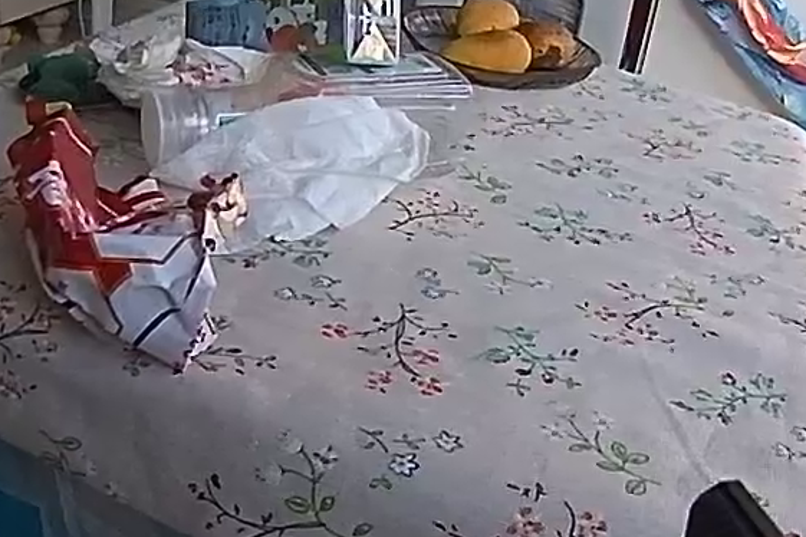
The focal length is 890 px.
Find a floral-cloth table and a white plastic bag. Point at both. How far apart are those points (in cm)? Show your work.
Floral-cloth table: at (469, 382), depth ≈ 30.6 cm
White plastic bag: at (311, 160), depth ≈ 39.9 cm
Difference across the image ≈ 10.5 cm
Depth difference = 39.9 - 30.6 = 9.3 cm
Total distance = √(difference across the image² + depth difference²) = √(10.5² + 9.3²) = 14.0 cm
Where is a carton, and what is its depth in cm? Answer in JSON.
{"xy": [311, 16], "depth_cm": 41.1}
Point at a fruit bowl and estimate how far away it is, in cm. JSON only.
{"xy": [505, 45], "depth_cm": 58.5}
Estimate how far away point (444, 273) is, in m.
0.37
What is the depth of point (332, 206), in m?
0.39
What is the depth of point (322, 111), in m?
0.40
